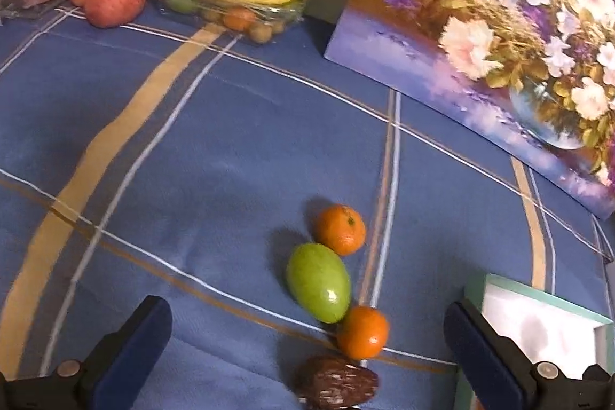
The way the flower painting must go, vertically in the frame, to land at the orange at [339, 227] is down.
The flower painting, compared to the orange at [339, 227], appears on the right side in the image.
Horizontal move in the image needed to bring the flower painting to the green fruit at [318, 280]: left.
The green fruit at [318, 280] is the target; the vertical direction the flower painting needs to travel in the image is down.
